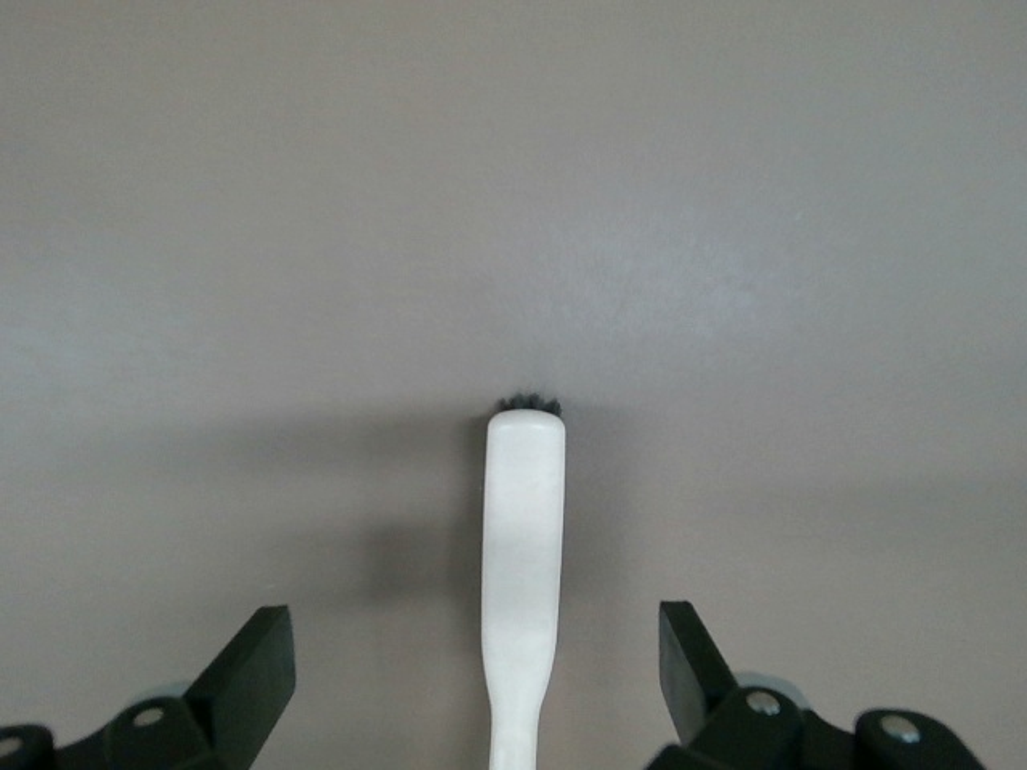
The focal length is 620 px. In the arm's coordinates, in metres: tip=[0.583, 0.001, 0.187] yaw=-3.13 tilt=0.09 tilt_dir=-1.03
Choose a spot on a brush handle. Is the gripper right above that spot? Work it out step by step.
Brush handle: at (522, 544)
Spot straight below the gripper: (505, 501)
Offset right in the picture ≈ 0.008 m
Offset up in the picture ≈ -0.021 m
Picture right, in the arm's axes = (cos(yaw), sin(yaw)) = (cos(-3.13), sin(-3.13)) = (-1.000, -0.012)
Picture up, in the arm's axes = (-sin(yaw), cos(yaw)) = (0.012, -1.000)
Move = offset right · picture right + offset up · picture up = 0.008 · (-1.000, -0.012) + (-0.021) · (0.012, -1.000) = (-0.008, 0.021) m
Goal = tip + move = (0.583, 0.001) + (-0.008, 0.021) = (0.575, 0.022) m
Distance to move = √((-0.008)² + 0.021²) = 0.022 m
Lined up (within 0.02 m)? 0.022 ≥ 0.02, so no
